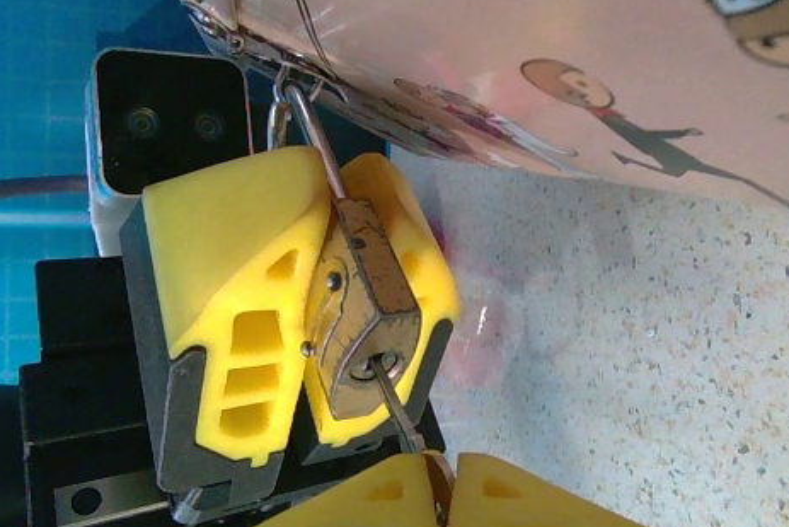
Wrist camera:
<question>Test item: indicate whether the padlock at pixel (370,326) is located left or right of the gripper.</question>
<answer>left</answer>
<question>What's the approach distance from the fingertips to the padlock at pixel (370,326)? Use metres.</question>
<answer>0.018</answer>
